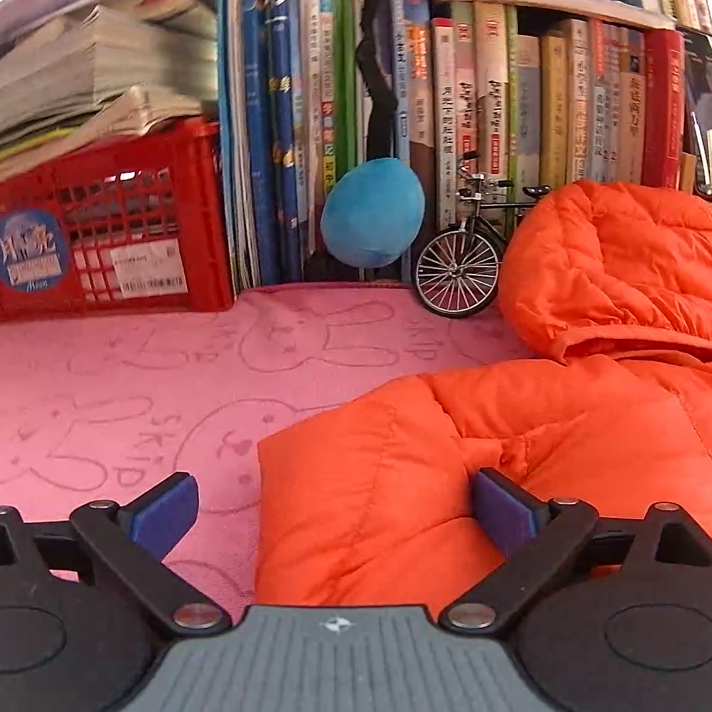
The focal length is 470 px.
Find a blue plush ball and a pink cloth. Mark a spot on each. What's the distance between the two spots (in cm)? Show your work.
Blue plush ball: at (370, 220), depth ≈ 28.6 cm
Pink cloth: at (48, 417), depth ≈ 23.2 cm
Difference across the image ≈ 22.4 cm
Depth difference = 28.6 - 23.2 = 5.4 cm
Distance = √(difference across the image² + depth difference²) = √(22.4² + 5.4²) = 23.0 cm
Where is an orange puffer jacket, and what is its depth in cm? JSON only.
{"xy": [676, 383], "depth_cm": 17.2}
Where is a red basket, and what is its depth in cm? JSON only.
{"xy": [121, 226], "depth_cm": 31.1}
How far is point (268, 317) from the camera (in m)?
0.32
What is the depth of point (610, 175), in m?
0.31
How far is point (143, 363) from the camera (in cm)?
27.9
